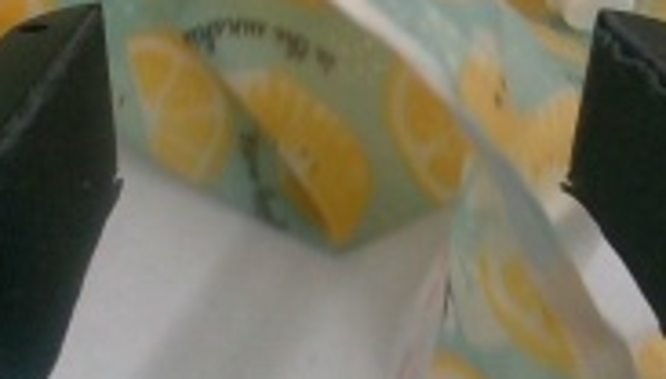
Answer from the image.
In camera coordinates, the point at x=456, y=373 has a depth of 6 inches.
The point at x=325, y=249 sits 7 inches from the camera.
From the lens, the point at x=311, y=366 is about 6 inches away.
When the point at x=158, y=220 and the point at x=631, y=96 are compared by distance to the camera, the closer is the point at x=631, y=96.
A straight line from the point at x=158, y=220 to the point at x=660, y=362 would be 4 inches long.
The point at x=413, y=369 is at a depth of 6 inches.
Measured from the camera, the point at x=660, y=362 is 7 inches away.
